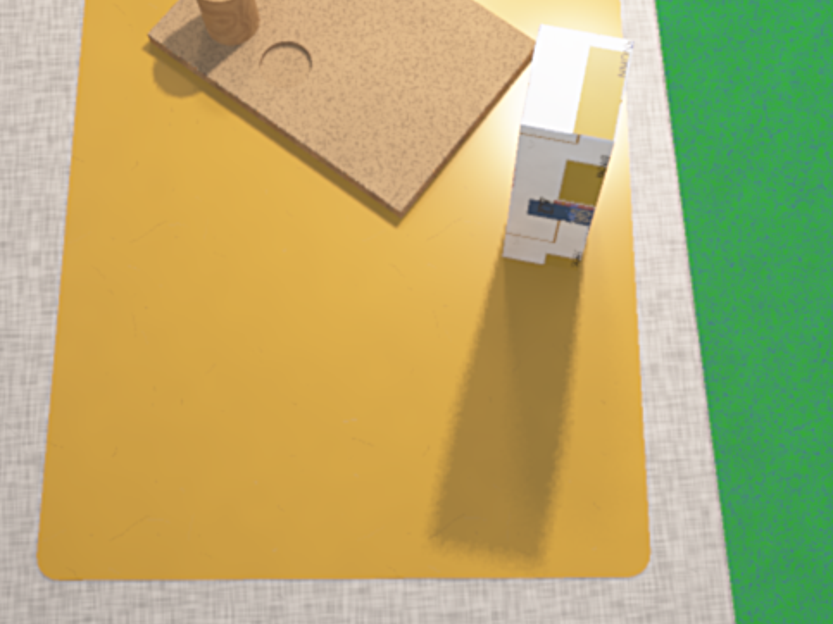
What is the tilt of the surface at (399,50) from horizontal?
0°

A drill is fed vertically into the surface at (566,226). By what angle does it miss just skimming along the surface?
0°

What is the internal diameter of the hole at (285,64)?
3.0 centimeters

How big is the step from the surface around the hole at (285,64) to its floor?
0.4 centimeters

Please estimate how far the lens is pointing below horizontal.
73°

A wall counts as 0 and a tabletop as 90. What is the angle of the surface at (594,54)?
90°

